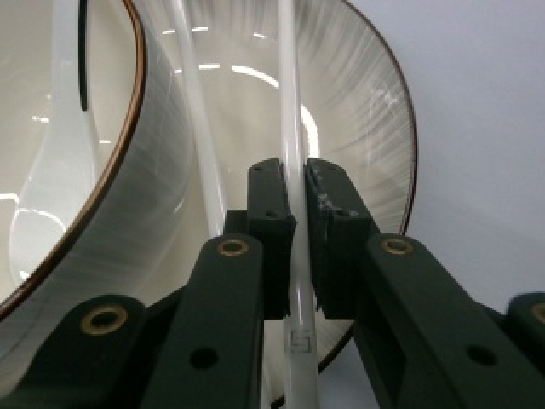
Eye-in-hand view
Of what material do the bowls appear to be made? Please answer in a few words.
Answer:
Glazed ceramic or porcelain
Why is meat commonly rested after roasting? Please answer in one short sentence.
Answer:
Resting helps the meat retain more of its juices when it is carved.
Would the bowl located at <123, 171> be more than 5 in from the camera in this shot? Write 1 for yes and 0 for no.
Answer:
0
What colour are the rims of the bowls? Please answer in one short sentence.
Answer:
The rims of the bowls are brown.
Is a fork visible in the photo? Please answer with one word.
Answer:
No
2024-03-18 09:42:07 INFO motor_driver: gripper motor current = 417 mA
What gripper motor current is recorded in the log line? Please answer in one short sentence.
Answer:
The recorded gripper motor current is 417 mA.
